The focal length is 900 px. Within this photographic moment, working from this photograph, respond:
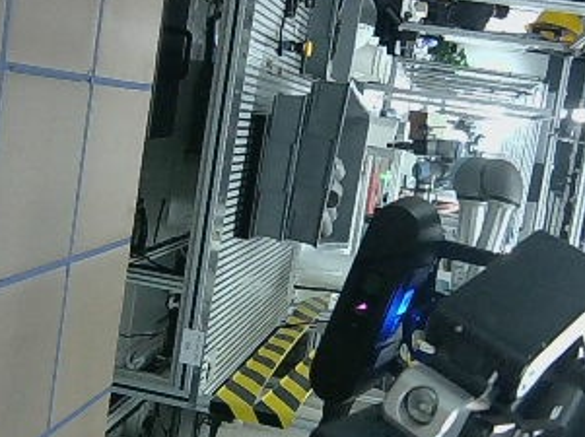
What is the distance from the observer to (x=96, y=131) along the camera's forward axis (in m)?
1.19

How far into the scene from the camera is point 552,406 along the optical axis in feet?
0.88

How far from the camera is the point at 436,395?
22.3 cm

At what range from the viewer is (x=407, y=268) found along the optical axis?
1.109 feet

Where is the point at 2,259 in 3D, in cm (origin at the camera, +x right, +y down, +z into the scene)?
(-32.3, 4.6, 100.2)

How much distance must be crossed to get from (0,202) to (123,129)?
339 mm

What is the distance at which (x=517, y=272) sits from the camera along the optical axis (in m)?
0.25

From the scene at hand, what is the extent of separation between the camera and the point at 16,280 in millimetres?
1046

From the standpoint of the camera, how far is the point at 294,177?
2068 millimetres

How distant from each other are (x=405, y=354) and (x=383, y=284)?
36mm

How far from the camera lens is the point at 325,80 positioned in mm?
2104

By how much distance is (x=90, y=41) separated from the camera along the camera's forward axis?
1.12 m

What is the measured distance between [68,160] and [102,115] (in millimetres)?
99

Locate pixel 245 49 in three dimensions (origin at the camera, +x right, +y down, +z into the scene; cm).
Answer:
(-9.0, -32.4, 171.7)

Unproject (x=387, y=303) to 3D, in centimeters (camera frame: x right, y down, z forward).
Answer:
(3.6, 3.2, 34.1)
